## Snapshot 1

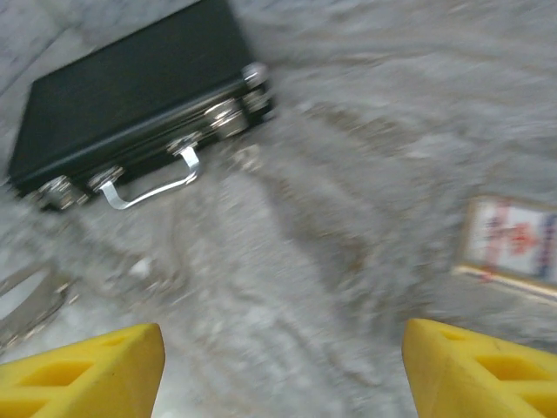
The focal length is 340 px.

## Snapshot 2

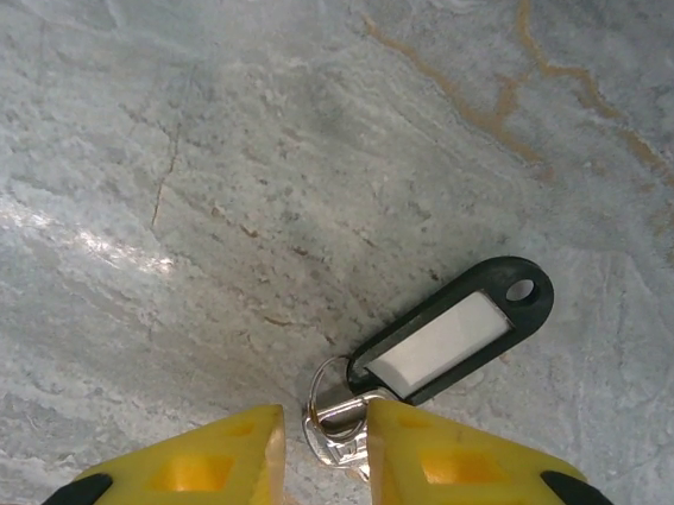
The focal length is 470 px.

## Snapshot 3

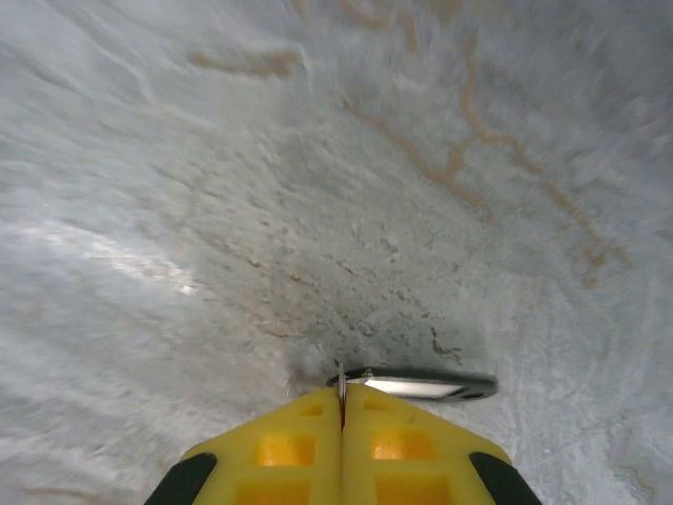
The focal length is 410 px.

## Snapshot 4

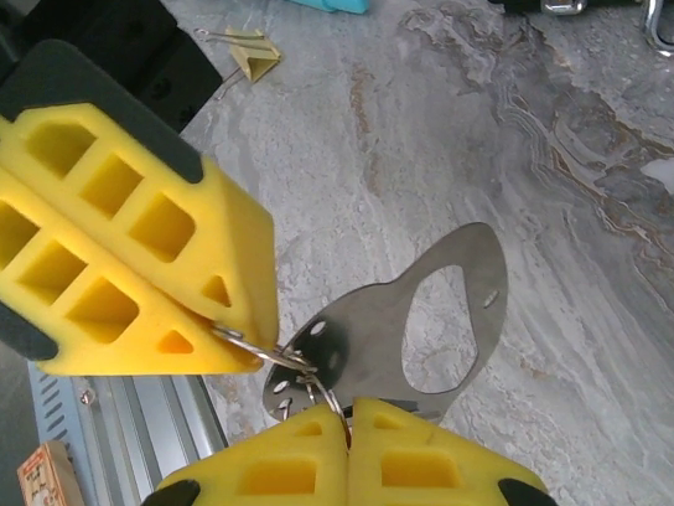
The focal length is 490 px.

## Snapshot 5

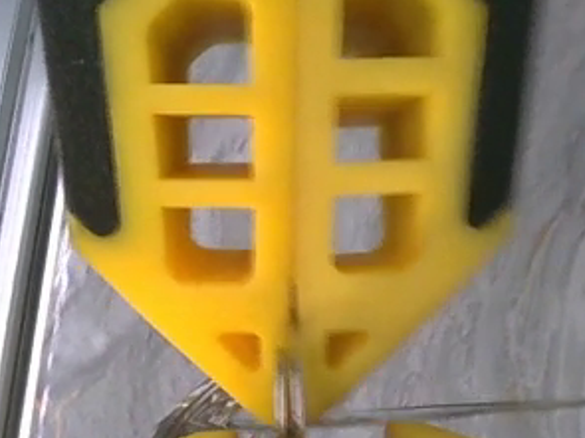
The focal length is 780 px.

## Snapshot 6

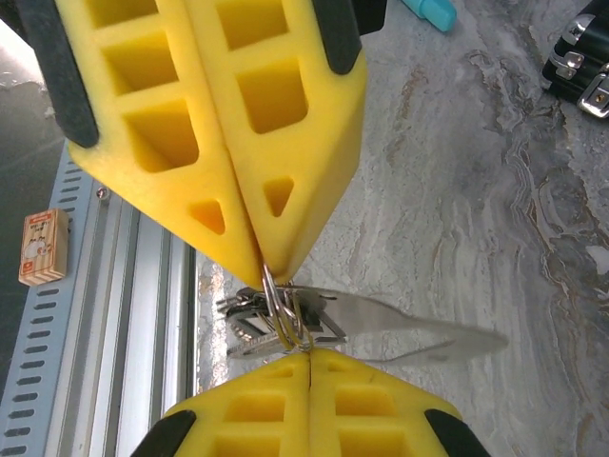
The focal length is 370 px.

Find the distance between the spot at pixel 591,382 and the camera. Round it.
9 in.
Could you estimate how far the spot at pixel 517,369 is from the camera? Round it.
9 in.
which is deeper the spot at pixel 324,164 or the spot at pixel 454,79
The spot at pixel 454,79.
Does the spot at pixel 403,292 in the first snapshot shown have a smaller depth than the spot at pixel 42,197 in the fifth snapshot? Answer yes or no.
Yes.
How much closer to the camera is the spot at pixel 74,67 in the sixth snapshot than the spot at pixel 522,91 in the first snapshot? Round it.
9 in.
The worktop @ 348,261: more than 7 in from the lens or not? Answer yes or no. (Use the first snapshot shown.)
Yes.
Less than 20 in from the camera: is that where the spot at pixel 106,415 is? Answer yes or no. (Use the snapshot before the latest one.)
Yes.
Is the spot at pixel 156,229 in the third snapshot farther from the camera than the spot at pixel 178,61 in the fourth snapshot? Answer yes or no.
No.
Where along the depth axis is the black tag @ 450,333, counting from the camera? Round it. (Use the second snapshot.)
4 in.
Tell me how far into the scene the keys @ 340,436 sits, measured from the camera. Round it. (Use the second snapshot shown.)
4 in.
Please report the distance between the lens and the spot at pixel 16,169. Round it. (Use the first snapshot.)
14 in.
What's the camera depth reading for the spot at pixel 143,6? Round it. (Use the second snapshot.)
3 in.
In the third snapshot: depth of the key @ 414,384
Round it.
5 in.
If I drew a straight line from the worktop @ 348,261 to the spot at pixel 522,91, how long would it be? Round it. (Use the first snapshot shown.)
9 in.
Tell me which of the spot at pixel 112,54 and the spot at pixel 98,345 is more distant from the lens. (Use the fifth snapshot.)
The spot at pixel 98,345.
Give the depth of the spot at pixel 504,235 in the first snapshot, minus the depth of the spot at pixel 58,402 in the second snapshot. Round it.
5 in.
